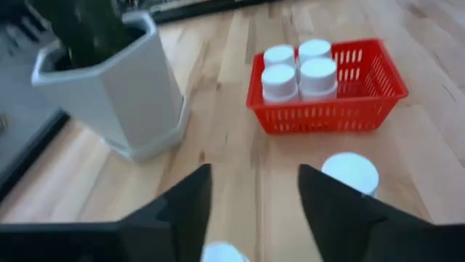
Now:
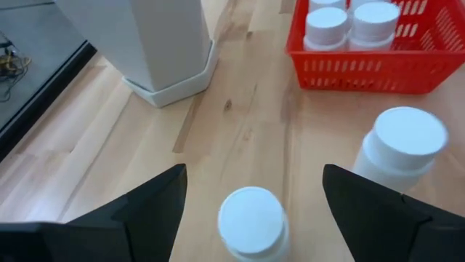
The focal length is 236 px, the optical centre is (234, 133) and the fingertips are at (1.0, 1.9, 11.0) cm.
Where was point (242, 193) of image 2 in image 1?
[213, 250]
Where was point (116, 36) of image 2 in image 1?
[91, 106]
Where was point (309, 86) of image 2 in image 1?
[274, 132]
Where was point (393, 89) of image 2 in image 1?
[346, 128]
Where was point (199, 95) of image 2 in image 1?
[174, 149]
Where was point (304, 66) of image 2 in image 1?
[265, 117]
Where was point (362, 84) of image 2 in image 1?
[319, 126]
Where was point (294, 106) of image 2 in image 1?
[262, 151]
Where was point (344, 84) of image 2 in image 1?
[304, 127]
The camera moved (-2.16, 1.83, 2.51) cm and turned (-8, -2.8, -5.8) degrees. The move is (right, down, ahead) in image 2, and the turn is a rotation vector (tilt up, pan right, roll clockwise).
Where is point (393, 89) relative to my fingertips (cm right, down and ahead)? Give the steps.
In image 1: (346, 128)
Lens distortion: small
Corrected for the turn = (346, 128) rotated by (8, 2.8, 5.8) degrees = (363, 107)
Parallax in x = 363 - 393 = -30 px
Pixels from centre = 363 - 234 = 129 px
Depth = (focal length · move right - pixels from centre · move ahead) / parallax = (236 · (-2.16) - 129 · 2.51) / (-30) = (-509.76 - 323.79) / (-30) = -833.55 / (-30) = 27.8 cm
Right of the camera ≈ 18.9 cm
Down from the camera ≈ -5.3 cm
From the fingertips = (right, down, depth) - fingertips = (18.9, -5.3, 27.8) - (1.0, 1.9, 11.0) = (17.9, -7.2, 16.8) cm
Between the fingers? no
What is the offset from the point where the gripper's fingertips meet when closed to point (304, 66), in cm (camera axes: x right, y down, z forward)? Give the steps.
In image 1: (265, 117)
Lens distortion: small
Corrected for the turn = (265, 117) rotated by (8, 2.8, 5.8) degrees = (281, 87)
Parallax in x = 281 - 304 = -23 px
Pixels from centre = 281 - 234 = 47 px
Depth = (focal length · move right - pixels from centre · move ahead) / parallax = (236 · (-2.16) - 47 · 2.51) / (-23) = (-509.76 - 117.97) / (-23) = -627.73 / (-23) = 27.3 cm
Right of the camera = (x - centre x) · depth / focal length = (304 - 234) · 27.3 / 236 = 8.1 cm
Down from the camera = (y - centre y) · depth / focal length = (66 - 133) · 27.3 / 236 = -7.8 cm
From the fingertips = (right, down, depth) - fingertips = (8.1, -7.8, 27.3) - (1.0, 1.9, 11.0) = (7.1, -9.7, 16.3) cm
Between the fingers? no
